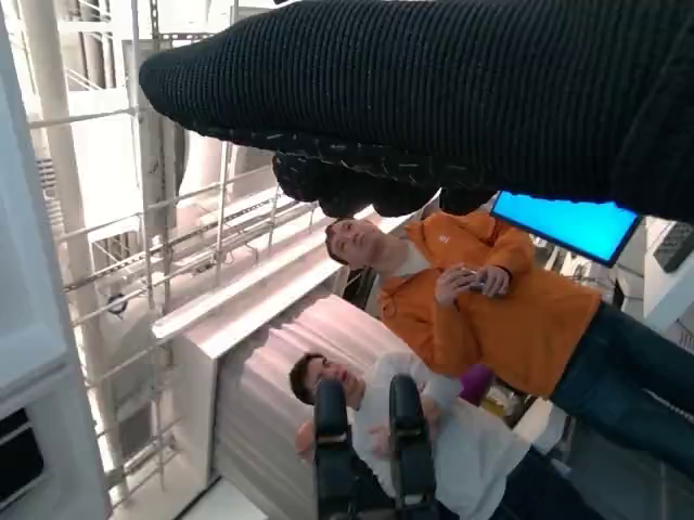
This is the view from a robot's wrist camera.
What depth would a depth sensor at the camera report for the glove seen at 455,88 (cm)?
=> The estimated depth of the glove seen at 455,88 from the camera is 6.2 centimeters.
Distance of the spot at 358,101 from the lens (cm)?
=> Seen from the camera, the spot at 358,101 lies at a depth of 6.8 centimeters.
distance camera the spot at 670,350
Report lengths in cm.
=> The spot at 670,350 lies at roughly 102.3 centimeters from the camera.
Judging from the image, how far is the spot at 358,101 from the glove seen at 455,88 (cm)?
=> The spot at 358,101 and the glove seen at 455,88 are 1.5 centimeters apart.
For this photo, is the spot at 509,177 or the spot at 654,400 closer to the camera?
=> Measured from the camera, the closer of the spot at 509,177 and the spot at 654,400 is the spot at 509,177.
Please tell me the depth of the spot at 488,309 as seen from the camera. Report lengths in cm.
=> The depth of the spot at 488,309 is 112.2 centimeters.
What is the Euclidean distance between the spot at 598,304 and the spot at 509,177 (cm)?
=> The vector from the spot at 598,304 to the spot at 509,177 has a length of 121.0 centimeters.
Looking at this photo, what's the depth of the spot at 519,319 (cm)?
=> The depth at the spot at 519,319 is 109.4 centimeters.
